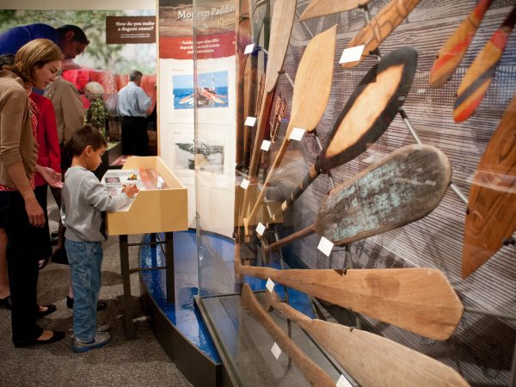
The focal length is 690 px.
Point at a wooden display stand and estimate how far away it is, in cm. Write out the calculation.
Location: (150, 222)
Edge pixels: (130, 337), (161, 160)
Span in the image = sqrt((161 - 130)^2 + (337 - 160)^2) = 180 px
Physical span ≈ 97.5 cm
Distance = focal length * physical span / span in the image = 690 * 97.5 / 180 = 373.8 cm
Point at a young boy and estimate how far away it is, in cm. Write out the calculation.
Location: (87, 231)
Edge pixels: (85, 350), (87, 125)
Span in the image = sqrt((87 - 85)^2 + (350 - 125)^2) = 225 px
Physical span ≈ 116.6 cm
Distance = focal length * physical span / span in the image = 690 * 116.6 / 225 = 357.6 cm
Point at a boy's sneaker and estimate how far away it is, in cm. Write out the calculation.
Location: (92, 344)
Edge pixels: (72, 348), (109, 337)
Span in the image = sqrt((109 - 72)^2 + (348 - 337)^2) = 39 px
Physical span ≈ 21.4 cm
Distance = focal length * physical span / span in the image = 690 * 21.4 / 39 = 378.6 cm
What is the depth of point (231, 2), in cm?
334.8
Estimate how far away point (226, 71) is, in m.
3.60
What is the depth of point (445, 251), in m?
2.09
